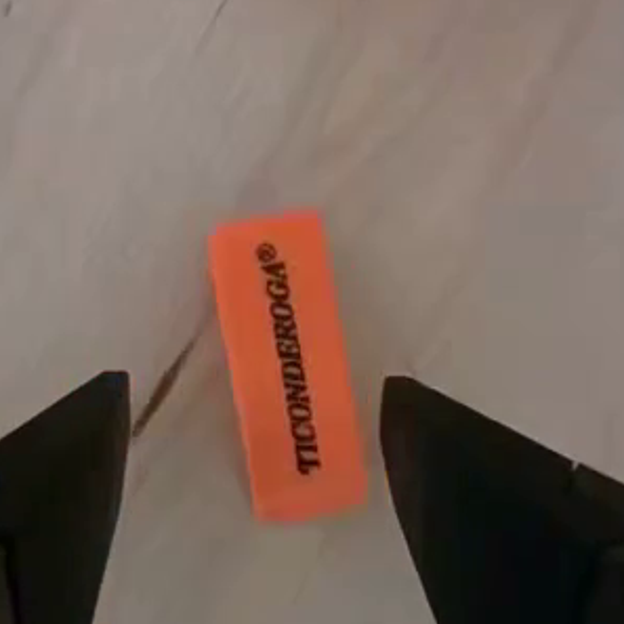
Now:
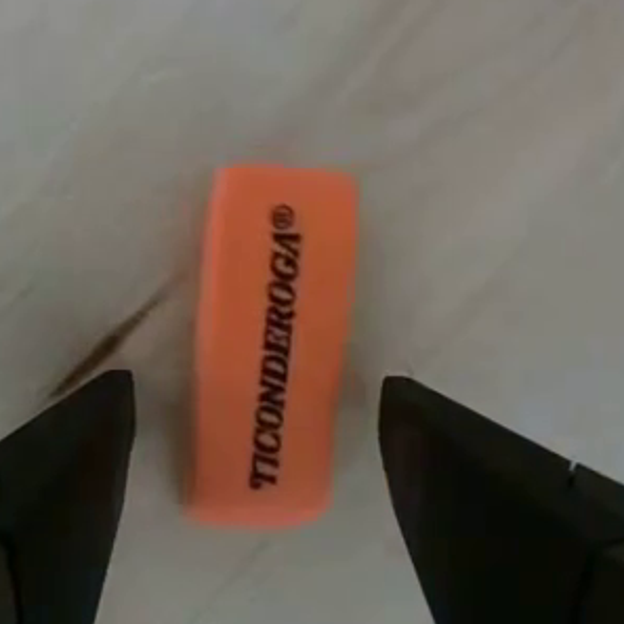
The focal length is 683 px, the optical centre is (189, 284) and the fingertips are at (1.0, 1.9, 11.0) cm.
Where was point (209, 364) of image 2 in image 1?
[238, 377]
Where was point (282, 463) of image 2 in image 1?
[320, 449]
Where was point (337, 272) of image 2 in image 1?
[322, 286]
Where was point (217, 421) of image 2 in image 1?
[256, 421]
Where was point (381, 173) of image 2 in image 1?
[338, 206]
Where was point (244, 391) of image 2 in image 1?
[273, 394]
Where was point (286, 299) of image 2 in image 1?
[286, 315]
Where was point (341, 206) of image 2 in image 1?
[312, 234]
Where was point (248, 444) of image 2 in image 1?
[289, 437]
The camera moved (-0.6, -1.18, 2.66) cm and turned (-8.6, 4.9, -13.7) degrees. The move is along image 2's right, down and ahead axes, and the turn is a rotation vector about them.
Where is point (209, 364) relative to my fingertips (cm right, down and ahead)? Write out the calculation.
Match in image 1: (238, 377)
Lens distortion: small
Without the rotation = (238, 377) rotated by (8.6, -4.9, 13.7) degrees = (169, 277)
Parallax in y = 277 - 364 = -87 px
Pixels from centre = 277 - 284 = -7 px
Depth = (focal length * move down - pixels from centre * move ahead) / parallax = (683 * (-1.18) - (-7) * 2.66) / (-87) = (-805.94 - (-18.62)) / (-87) = -787.32 / (-87) = 9.0 cm
Right of the camera = (x - centre x) * depth / focal length = (209 - 189) * 9.0 / 683 = 0.3 cm
Down from the camera = (y - centre y) * depth / focal length = (364 - 284) * 9.0 / 683 = 1.1 cm
From the fingertips = (right, down, depth) - fingertips = (0.3, 1.1, 9.0) - (1.0, 1.9, 11.0) = (-0.7, -0.8, -2.0) cm
Is that point where the fingertips would close? maybe
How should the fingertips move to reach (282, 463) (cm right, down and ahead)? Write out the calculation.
Match in image 1: (320, 449)
Lens distortion: small
Without the rotation = (320, 449) rotated by (8.6, -4.9, 13.7) degrees = (229, 362)
Parallax in y = 362 - 463 = -101 px
Pixels from centre = 362 - 284 = 78 px
Depth = (focal length * move down - pixels from centre * move ahead) / parallax = (683 * (-1.18) - 78 * 2.66) / (-101) = (-805.94 - 207.48) / (-101) = -1013.42 / (-101) = 10.0 cm
Right of the camera = (x - centre x) * depth / focal length = (282 - 189) * 10.0 / 683 = 1.4 cm
Down from the camera = (y - centre y) * depth / focal length = (463 - 284) * 10.0 / 683 = 2.6 cm
From the fingertips = (right, down, depth) - fingertips = (1.4, 2.6, 10.0) - (1.0, 1.9, 11.0) = (0.4, 0.7, -1.0) cm
Is that point where the fingertips would close? yes
